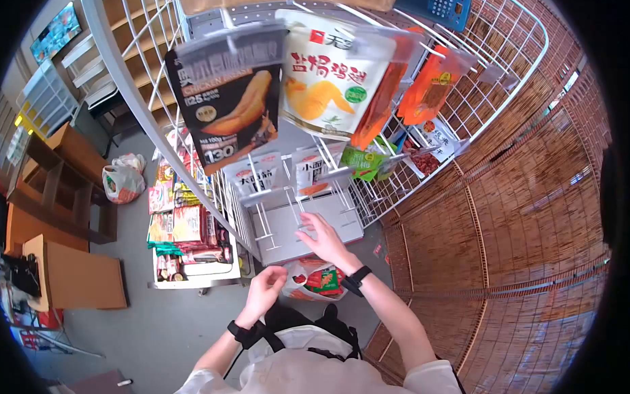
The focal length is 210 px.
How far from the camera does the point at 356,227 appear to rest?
142.9 cm

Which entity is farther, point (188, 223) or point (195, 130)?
point (188, 223)

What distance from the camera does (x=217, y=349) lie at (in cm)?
32.2

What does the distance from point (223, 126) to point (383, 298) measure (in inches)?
16.79

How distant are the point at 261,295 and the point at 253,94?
382 mm

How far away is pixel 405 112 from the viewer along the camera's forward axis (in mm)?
410

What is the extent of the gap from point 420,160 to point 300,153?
505 millimetres

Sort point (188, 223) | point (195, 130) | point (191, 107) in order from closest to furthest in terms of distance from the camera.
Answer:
point (191, 107)
point (195, 130)
point (188, 223)

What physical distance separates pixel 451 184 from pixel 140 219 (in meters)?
2.547

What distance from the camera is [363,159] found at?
1.816 feet

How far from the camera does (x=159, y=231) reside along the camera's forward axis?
61.6cm

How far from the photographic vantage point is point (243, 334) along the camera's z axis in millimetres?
362

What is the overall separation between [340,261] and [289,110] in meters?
0.333

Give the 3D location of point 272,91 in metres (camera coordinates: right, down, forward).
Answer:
(-0.064, -0.164, 0.288)

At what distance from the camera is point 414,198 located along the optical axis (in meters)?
1.147

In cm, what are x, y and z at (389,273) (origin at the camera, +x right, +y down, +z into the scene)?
(59.4, 59.8, 149.4)

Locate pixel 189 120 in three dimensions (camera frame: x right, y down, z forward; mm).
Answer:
(-163, -101, 225)

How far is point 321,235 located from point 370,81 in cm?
33.1

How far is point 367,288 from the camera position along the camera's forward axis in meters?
0.407

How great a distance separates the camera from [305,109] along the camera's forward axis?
1.184ft

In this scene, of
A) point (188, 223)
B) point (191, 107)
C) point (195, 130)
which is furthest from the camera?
point (188, 223)

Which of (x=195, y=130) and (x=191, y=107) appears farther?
(x=195, y=130)
